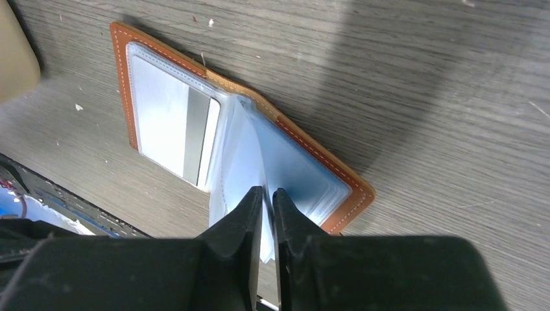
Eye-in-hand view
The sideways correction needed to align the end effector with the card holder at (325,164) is 0.027 meters to the right.
